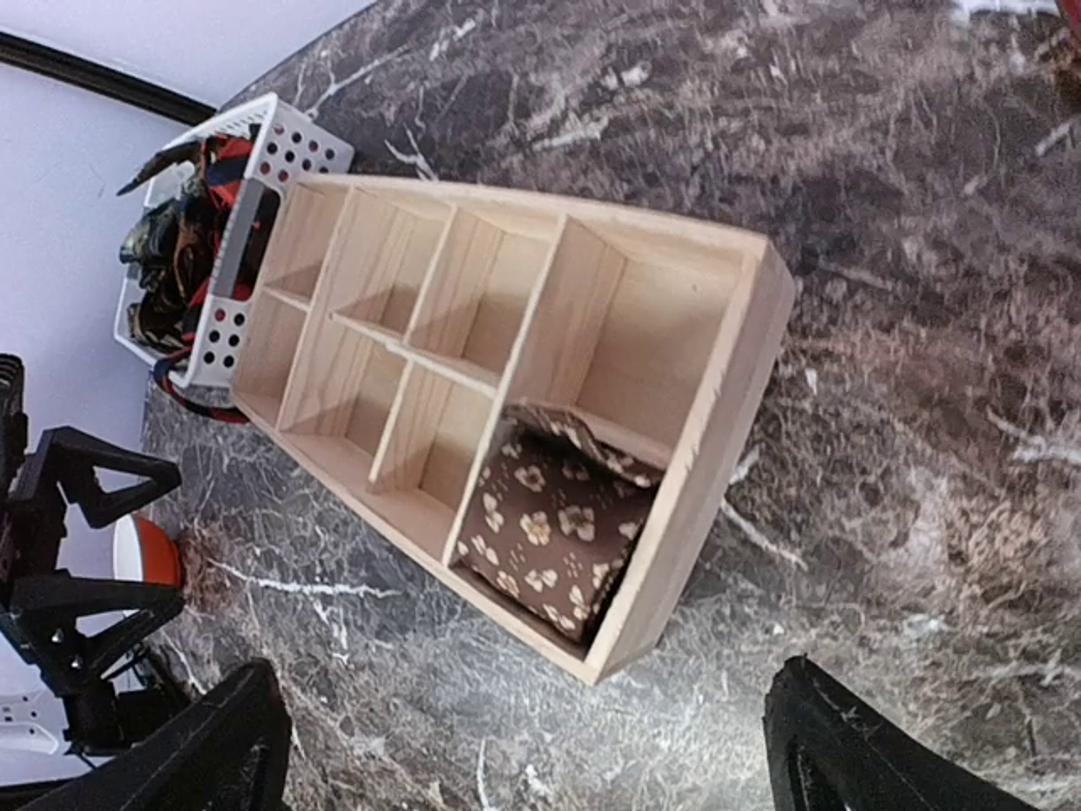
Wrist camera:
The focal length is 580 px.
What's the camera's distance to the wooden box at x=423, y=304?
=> 269 millimeters.
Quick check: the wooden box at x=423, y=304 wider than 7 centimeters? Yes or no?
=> Yes
